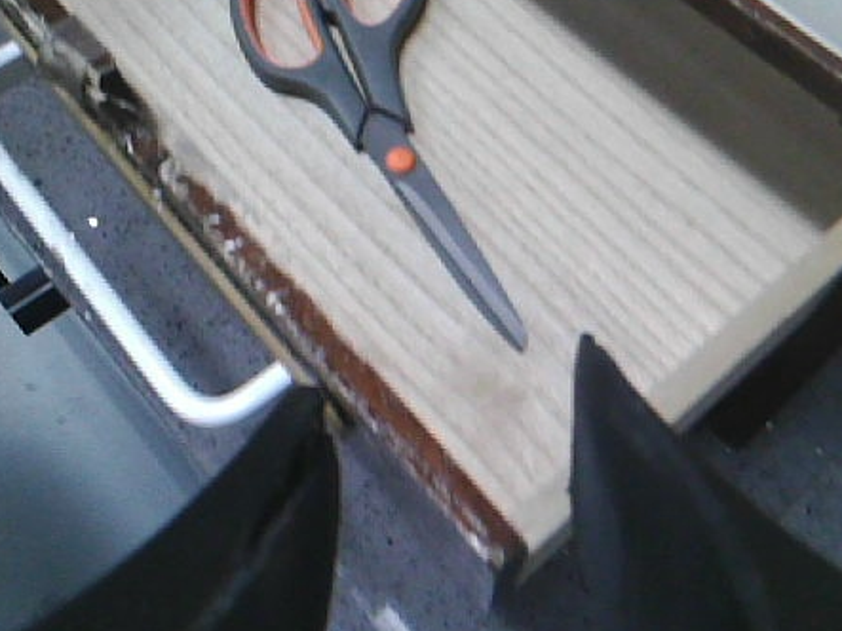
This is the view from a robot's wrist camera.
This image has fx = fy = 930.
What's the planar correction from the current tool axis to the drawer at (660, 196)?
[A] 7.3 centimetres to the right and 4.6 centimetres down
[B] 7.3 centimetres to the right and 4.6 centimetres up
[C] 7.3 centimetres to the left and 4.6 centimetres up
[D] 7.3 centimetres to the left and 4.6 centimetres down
[A] 7.3 centimetres to the right and 4.6 centimetres down
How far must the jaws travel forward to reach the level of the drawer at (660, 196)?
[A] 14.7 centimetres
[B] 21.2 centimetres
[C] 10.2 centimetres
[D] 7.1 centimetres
[B] 21.2 centimetres
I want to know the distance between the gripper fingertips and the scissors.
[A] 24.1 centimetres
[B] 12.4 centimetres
[A] 24.1 centimetres
